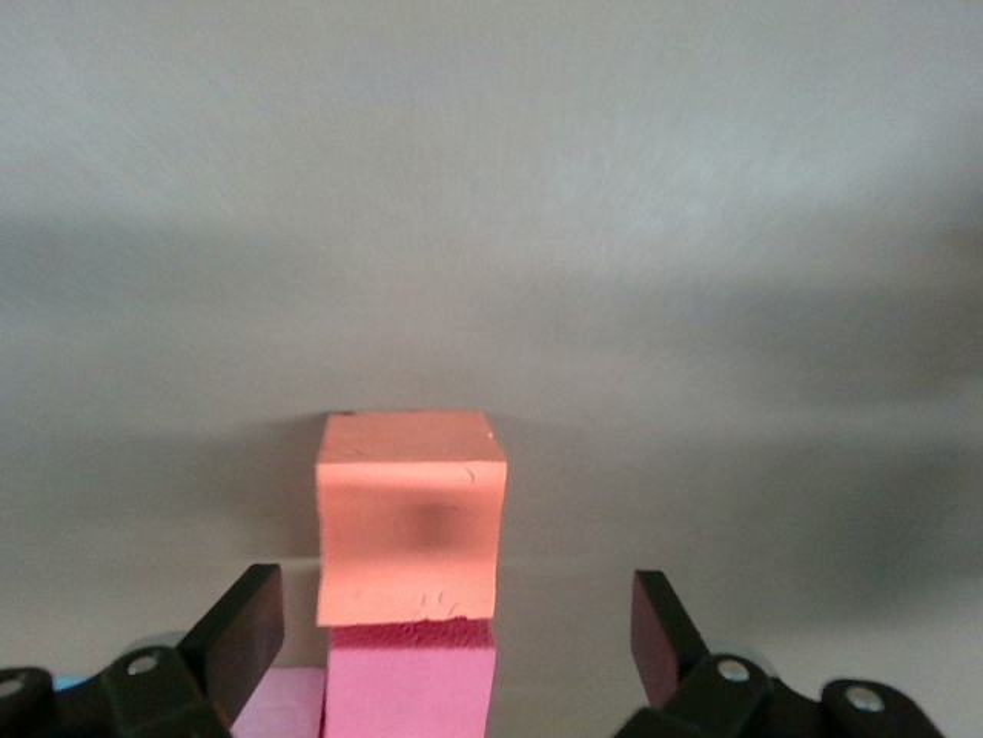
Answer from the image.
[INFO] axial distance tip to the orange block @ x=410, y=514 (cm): 3.3
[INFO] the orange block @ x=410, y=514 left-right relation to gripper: left
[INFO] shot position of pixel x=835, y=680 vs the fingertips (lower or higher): lower
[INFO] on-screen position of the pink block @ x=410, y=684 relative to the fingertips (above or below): below
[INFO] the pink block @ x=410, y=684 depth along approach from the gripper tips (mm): 45
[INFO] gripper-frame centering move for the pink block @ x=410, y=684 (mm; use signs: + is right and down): -21, 54
